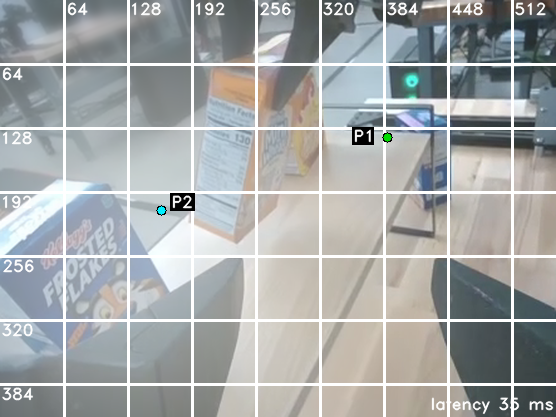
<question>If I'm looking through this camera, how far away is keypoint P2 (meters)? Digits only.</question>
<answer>2.41</answer>
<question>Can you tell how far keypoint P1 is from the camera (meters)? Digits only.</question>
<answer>0.45</answer>
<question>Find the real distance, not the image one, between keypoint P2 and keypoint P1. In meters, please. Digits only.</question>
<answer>2.12</answer>
